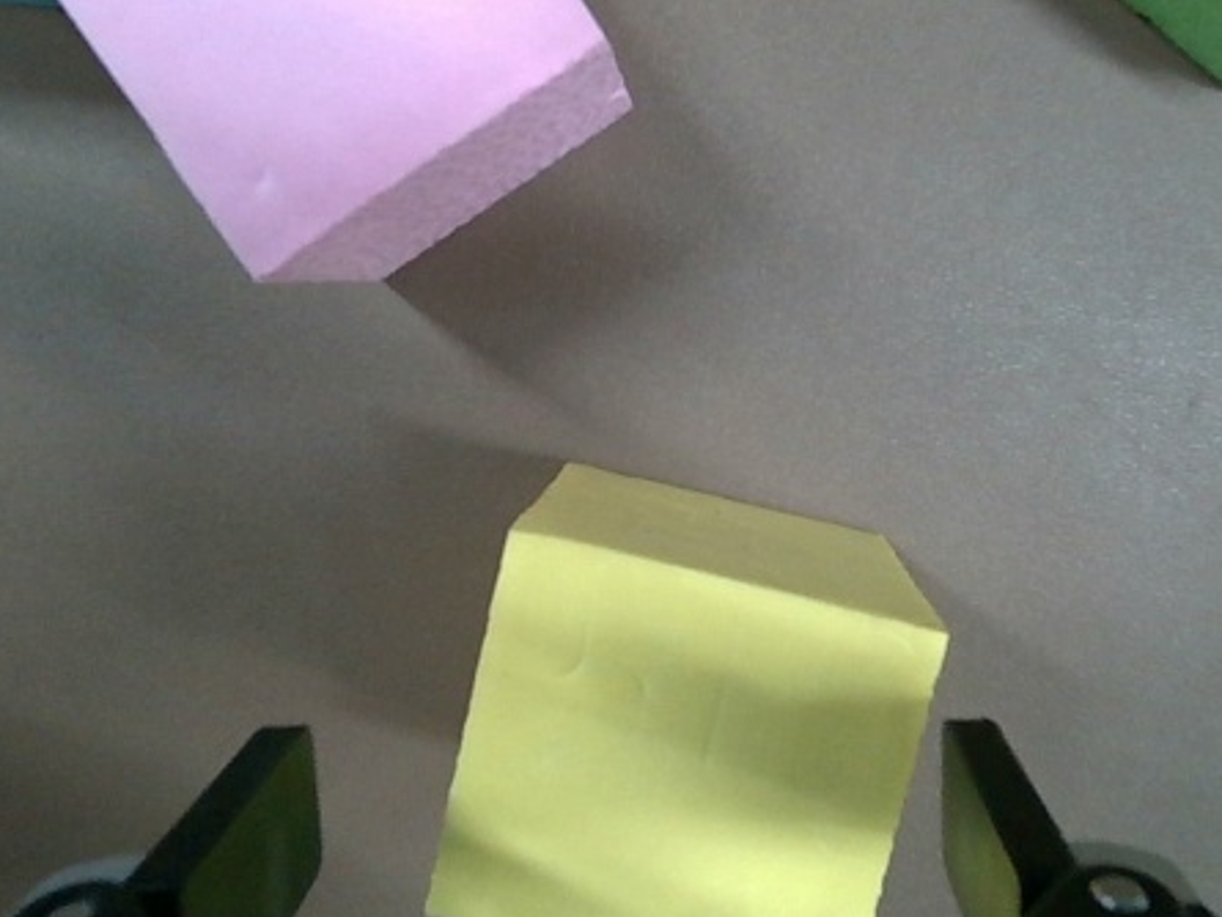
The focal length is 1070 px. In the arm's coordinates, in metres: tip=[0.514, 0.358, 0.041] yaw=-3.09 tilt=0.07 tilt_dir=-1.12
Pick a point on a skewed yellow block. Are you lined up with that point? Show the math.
Skewed yellow block: pixel (682, 734)
Going straight down, the gripper lands at: (631, 739)
Offset right in the image ~ 0.008 m
Offset up in the image ~ 0.008 m
Image right, in the arm's axes = (cos(yaw), sin(yaw)) = (cos(-3.09), sin(-3.09)) = (-0.999, -0.052)
Image up, in the arm's axes = (-sin(yaw), cos(yaw)) = (0.052, -0.999)
Move = offset right * image right + offset up * image up = 0.008 * (-0.999, -0.052) + 0.008 * (0.052, -0.999) = (-0.008, -0.008) m
New position = tip + move = (0.514, 0.358) + (-0.008, -0.008) = (0.506, 0.350) m
Length of the move = sqrt((-0.008)**2 + (-0.008)**2) = 0.011 m
Lined up (within 0.02 m)? 0.011 < 0.02, so yes
